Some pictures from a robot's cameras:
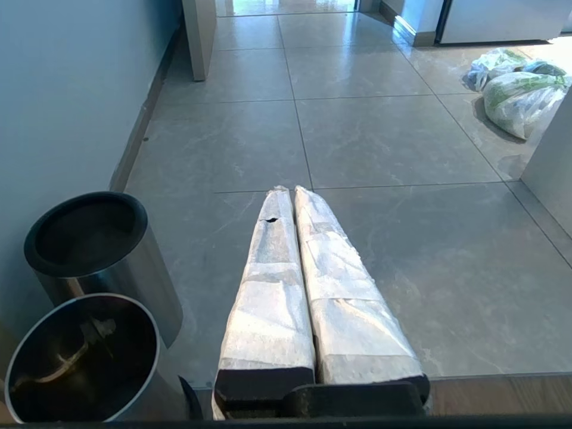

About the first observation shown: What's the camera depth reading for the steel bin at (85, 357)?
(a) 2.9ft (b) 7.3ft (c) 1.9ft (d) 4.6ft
c
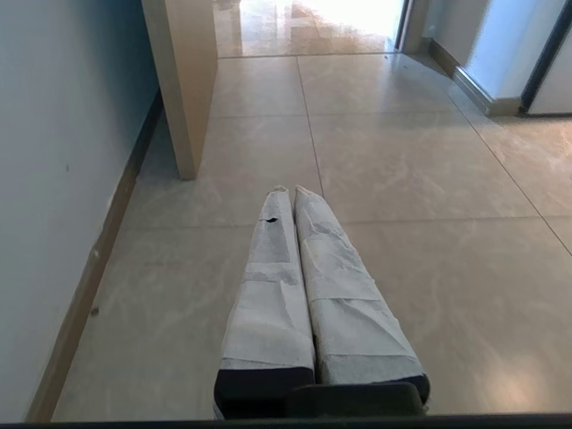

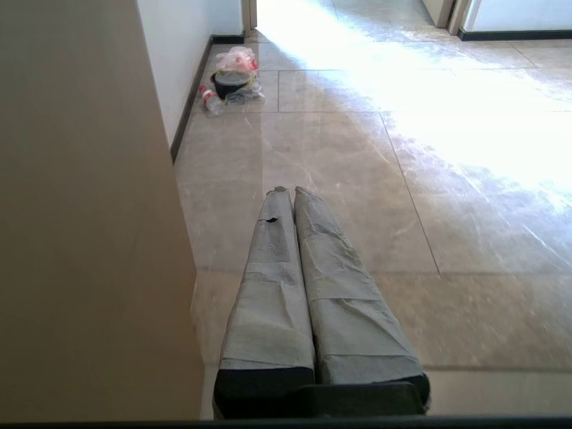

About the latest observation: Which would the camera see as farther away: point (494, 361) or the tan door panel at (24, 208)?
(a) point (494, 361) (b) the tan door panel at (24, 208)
a
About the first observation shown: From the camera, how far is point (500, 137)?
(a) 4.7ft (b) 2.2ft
a
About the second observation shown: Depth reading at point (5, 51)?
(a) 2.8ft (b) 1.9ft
b
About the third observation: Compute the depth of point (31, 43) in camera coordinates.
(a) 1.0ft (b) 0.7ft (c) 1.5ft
b
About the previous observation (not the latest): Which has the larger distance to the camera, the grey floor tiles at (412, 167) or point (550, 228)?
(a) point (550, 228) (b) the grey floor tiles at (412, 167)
b
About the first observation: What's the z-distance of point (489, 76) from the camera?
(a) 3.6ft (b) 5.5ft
b
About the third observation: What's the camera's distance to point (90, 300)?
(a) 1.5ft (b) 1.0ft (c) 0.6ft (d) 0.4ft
b
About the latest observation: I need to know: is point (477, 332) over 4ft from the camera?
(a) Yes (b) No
b
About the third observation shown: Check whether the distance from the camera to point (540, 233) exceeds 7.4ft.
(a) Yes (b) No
b
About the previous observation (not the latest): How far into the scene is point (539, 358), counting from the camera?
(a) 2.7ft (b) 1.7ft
a
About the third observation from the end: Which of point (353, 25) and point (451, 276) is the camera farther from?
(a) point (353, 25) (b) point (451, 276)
a
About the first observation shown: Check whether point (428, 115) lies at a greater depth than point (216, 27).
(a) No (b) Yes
a
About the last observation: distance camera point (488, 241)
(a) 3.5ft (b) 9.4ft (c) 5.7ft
a
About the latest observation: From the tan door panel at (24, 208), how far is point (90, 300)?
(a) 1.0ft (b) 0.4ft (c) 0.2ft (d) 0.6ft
b
